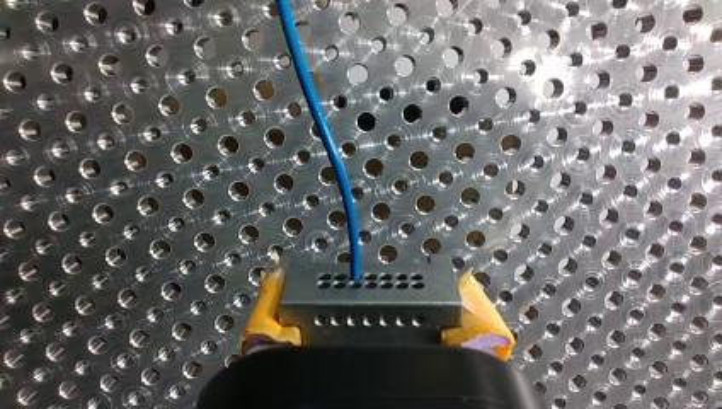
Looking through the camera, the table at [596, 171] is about 23 centimeters away.
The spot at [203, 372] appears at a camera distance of 24 centimeters.
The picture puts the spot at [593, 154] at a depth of 23 centimeters.
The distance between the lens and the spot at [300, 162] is 22 centimeters.
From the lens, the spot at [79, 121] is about 22 centimeters away.
